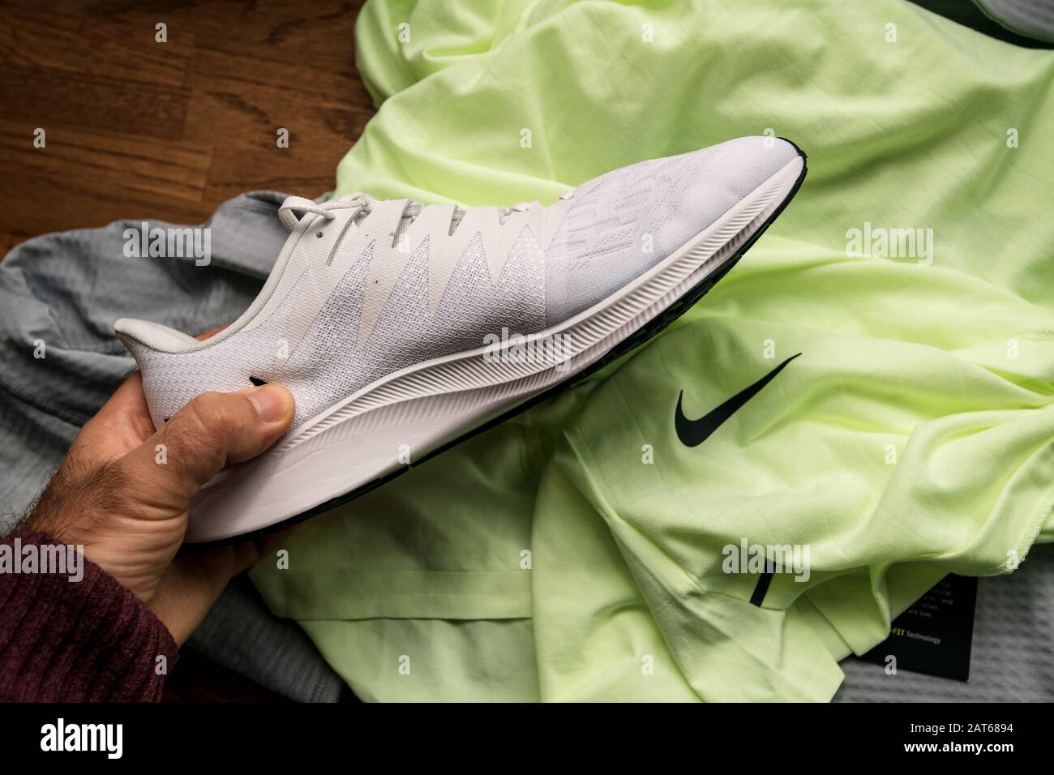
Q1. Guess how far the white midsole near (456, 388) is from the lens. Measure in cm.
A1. 38.2

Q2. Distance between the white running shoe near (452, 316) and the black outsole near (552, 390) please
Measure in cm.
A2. 5.0

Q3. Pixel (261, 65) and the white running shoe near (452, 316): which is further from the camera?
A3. pixel (261, 65)

